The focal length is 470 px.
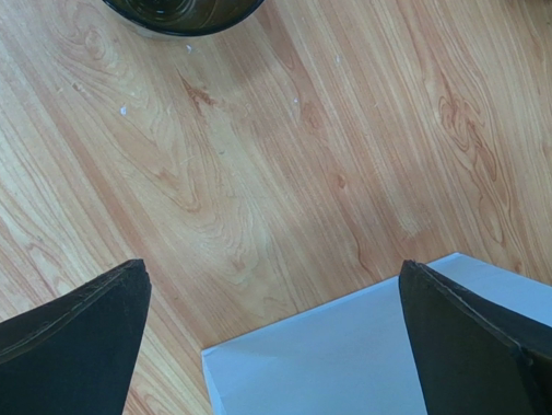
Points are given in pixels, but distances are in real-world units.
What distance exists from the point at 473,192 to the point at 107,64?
276mm

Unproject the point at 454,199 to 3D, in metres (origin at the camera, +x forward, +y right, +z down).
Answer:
(0.360, 0.136, -0.006)

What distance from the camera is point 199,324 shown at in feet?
1.019

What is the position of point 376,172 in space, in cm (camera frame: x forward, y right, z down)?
(33.5, 7.1, -2.5)

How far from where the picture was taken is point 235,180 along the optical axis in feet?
0.996

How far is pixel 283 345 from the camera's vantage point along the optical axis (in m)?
0.292

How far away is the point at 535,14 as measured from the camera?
357mm

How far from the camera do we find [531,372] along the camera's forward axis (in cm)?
7.3

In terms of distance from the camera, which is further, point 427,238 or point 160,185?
point 427,238

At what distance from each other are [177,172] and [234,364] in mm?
122

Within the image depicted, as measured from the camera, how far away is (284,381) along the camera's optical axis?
25.4 centimetres

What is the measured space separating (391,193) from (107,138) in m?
0.196

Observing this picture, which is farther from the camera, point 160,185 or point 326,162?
point 326,162

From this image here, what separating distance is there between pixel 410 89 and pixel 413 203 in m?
0.082

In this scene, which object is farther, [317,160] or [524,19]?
[524,19]

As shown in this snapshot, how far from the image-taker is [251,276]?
31.8 centimetres

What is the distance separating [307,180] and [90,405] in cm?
23.4

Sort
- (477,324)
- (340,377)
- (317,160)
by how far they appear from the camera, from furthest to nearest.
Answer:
(317,160)
(340,377)
(477,324)

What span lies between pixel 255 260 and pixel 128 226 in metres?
0.085

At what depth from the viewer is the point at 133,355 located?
13.3 centimetres

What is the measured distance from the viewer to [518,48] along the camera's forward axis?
0.357 meters

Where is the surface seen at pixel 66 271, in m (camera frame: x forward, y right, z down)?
(0.279, -0.125, 0.038)

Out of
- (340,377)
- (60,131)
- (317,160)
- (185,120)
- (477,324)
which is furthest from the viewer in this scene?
(317,160)
